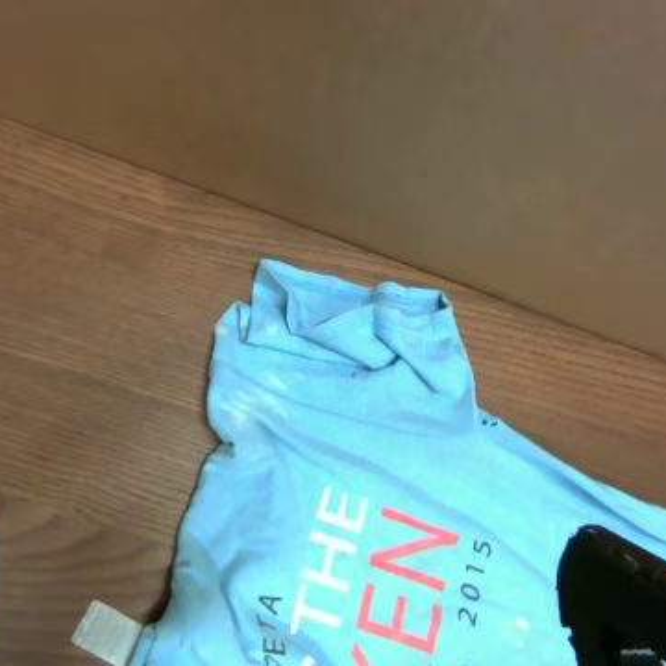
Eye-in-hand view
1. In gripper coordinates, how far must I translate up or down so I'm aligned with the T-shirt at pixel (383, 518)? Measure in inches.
9.0 inches down
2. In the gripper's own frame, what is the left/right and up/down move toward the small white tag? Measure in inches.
4.2 inches to the left, then 9.9 inches down
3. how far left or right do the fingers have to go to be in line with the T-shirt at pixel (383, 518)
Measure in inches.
2.8 inches to the right
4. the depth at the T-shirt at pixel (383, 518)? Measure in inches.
16.5 inches
